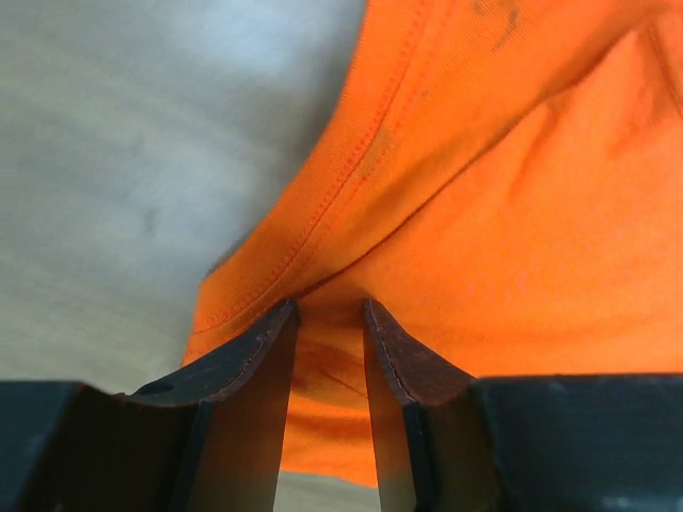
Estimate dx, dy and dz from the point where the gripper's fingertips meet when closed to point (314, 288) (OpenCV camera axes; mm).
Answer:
(-5, -7, 2)

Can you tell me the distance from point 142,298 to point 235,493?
3.79 inches

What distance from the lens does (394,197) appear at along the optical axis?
0.465 feet

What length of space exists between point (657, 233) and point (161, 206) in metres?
0.179

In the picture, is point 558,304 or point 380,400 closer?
point 380,400

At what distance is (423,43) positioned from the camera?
12.7cm

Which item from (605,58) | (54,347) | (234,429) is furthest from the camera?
(54,347)

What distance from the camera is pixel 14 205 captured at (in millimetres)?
134

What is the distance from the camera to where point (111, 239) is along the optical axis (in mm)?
140

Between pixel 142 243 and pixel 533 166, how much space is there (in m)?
0.137

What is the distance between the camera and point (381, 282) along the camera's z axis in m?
0.151

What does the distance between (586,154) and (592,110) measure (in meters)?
0.014

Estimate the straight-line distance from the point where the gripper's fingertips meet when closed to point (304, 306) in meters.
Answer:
0.009

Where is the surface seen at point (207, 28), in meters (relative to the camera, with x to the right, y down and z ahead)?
(-0.040, -0.068, 0.120)

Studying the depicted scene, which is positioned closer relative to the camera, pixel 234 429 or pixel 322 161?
pixel 234 429

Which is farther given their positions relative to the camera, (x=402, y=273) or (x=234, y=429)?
(x=402, y=273)

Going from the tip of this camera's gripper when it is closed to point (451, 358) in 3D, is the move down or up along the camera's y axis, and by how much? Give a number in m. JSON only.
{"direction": "down", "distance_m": 0.022}

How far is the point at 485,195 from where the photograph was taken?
0.144 m

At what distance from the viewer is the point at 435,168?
0.463 ft

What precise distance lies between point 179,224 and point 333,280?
0.183 feet

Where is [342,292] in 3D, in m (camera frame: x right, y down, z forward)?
(-0.001, 0.011, 0.152)

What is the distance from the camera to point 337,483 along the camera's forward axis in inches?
7.37

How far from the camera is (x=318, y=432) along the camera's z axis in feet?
0.560

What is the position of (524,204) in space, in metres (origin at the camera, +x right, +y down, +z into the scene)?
(0.064, -0.020, 0.147)

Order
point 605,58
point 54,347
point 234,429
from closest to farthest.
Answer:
point 234,429, point 605,58, point 54,347

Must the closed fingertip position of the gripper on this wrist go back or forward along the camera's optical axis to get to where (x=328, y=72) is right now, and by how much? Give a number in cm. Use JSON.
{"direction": "back", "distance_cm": 2.3}
